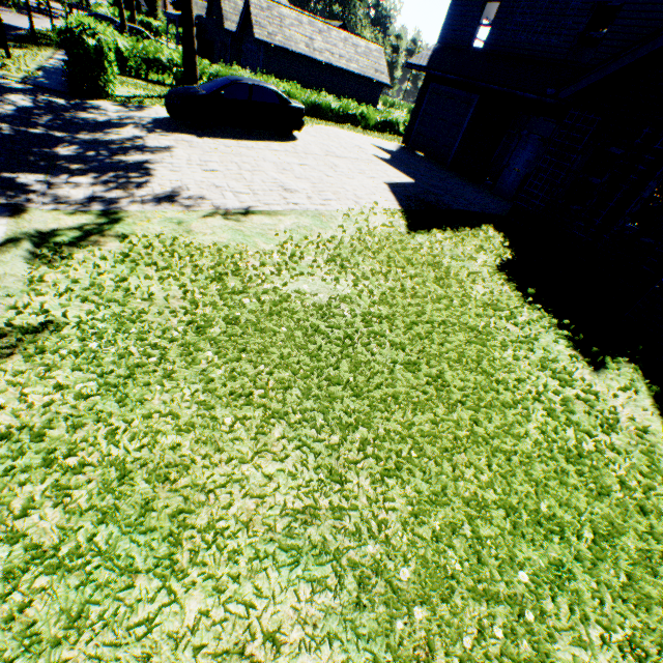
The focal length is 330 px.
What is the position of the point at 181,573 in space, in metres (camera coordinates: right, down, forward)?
(-1.14, 1.85, 2.53)

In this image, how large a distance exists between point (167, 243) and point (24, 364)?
3.07 meters

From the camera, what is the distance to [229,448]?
336 centimetres

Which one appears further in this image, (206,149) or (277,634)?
(206,149)

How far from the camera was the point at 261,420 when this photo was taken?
3562mm

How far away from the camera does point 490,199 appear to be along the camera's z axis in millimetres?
12711

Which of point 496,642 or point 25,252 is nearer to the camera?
point 496,642

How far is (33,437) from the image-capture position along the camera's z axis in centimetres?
294

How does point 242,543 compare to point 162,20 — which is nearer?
point 242,543

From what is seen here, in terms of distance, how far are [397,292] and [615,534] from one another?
408 cm

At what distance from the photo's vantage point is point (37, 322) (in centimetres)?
396

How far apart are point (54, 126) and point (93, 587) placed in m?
11.8

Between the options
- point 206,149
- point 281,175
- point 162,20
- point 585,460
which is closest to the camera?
point 585,460

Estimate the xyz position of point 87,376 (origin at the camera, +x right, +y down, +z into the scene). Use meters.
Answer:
(-2.65, 0.49, 3.60)

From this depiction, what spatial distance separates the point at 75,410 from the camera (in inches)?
129

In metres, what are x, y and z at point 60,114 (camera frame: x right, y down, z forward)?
(-8.28, -6.63, 10.13)

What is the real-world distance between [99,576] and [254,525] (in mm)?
1107

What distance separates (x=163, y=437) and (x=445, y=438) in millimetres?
2998

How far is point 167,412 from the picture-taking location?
135 inches

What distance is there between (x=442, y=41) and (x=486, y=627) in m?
21.3

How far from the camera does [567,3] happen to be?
11.3 m

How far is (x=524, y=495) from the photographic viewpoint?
11.1ft

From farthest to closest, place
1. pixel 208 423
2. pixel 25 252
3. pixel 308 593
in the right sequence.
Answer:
1. pixel 25 252
2. pixel 208 423
3. pixel 308 593
